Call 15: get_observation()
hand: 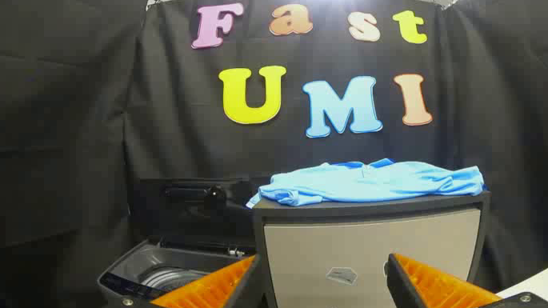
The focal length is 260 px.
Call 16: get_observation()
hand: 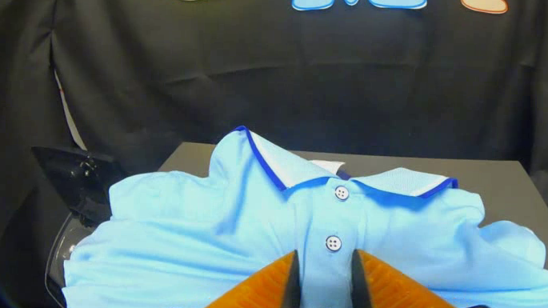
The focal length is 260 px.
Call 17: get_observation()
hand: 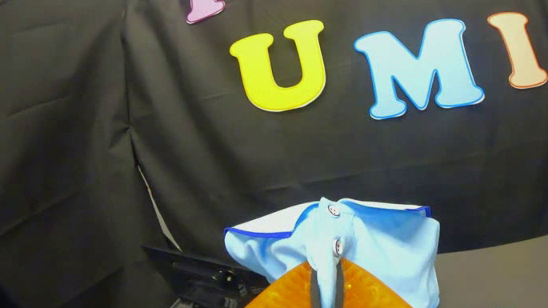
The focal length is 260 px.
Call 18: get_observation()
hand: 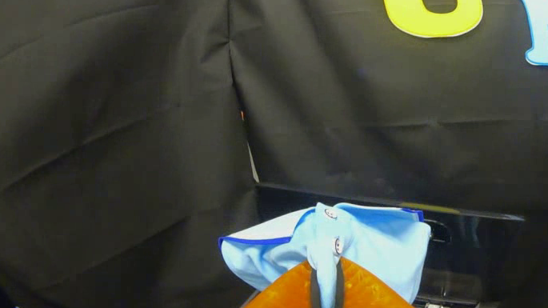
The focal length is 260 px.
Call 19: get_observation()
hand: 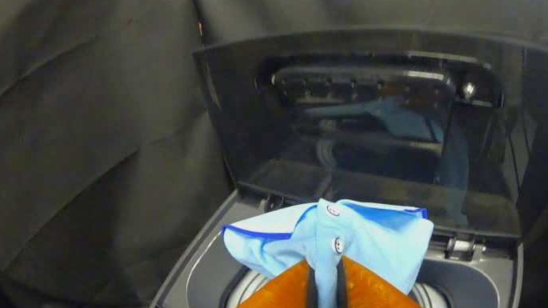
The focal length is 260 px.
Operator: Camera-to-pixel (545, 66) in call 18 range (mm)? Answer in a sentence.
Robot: The distance between the lens and pixel (545, 66) in call 18 is 371 millimeters.
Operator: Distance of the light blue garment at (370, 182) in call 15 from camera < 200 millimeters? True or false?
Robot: false
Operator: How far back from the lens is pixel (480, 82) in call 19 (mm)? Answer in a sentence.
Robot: The depth of pixel (480, 82) in call 19 is 135 millimeters.
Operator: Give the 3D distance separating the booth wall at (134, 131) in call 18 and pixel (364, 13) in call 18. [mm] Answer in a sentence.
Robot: Between the booth wall at (134, 131) in call 18 and pixel (364, 13) in call 18, the distance is 753 millimeters.
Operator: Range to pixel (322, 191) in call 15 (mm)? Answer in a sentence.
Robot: The depth of pixel (322, 191) in call 15 is 404 millimeters.
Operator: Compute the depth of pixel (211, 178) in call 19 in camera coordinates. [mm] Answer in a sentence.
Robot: Along the camera's viewing axis, pixel (211, 178) in call 19 is 790 millimeters out.
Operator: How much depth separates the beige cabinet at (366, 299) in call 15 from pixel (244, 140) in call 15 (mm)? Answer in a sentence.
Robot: The extra depth of pixel (244, 140) in call 15 over the beige cabinet at (366, 299) in call 15 is 829 millimeters.
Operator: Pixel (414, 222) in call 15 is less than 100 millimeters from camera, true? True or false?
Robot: false
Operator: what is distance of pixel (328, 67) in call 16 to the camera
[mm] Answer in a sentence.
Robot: The range from the camera to pixel (328, 67) in call 16 is 682 millimeters.
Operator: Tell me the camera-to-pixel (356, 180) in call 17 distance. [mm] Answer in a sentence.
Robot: The distance between the lens and pixel (356, 180) in call 17 is 821 millimeters.
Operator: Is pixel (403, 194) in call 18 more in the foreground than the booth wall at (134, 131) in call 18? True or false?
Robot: false
